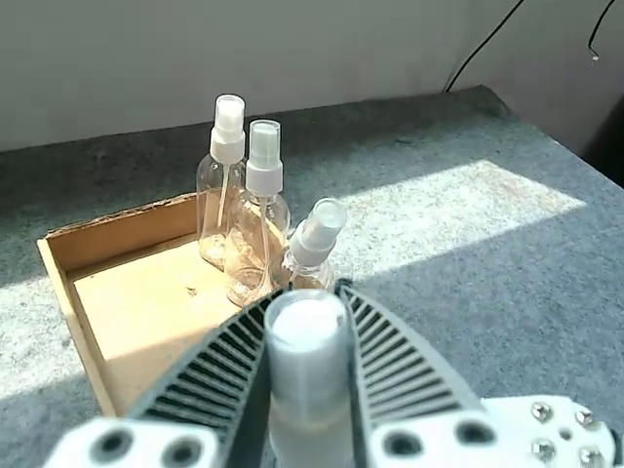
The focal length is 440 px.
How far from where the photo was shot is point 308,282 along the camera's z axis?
25.5 cm

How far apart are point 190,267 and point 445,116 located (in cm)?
43.0

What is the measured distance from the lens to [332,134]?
53.1 centimetres

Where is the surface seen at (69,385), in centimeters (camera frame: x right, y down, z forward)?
(-14.9, 9.4, 27.3)

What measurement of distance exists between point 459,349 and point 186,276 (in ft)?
0.724

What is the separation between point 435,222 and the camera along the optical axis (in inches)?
17.63

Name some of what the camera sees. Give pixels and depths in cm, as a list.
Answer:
- cardboard box [136, 311]: 31.4 cm

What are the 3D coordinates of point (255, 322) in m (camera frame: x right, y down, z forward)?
(-0.015, 0.024, 0.118)

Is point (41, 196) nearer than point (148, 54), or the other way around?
point (41, 196)

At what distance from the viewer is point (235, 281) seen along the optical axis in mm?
346

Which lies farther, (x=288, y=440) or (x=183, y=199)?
(x=183, y=199)

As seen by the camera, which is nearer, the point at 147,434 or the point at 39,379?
the point at 147,434

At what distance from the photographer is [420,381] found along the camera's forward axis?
0.092 meters

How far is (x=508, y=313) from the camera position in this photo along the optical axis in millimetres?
380

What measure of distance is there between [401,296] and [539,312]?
4.97 inches

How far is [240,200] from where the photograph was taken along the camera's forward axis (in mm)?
296

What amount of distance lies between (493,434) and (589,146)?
3.926 feet

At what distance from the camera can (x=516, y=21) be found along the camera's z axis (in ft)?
2.085
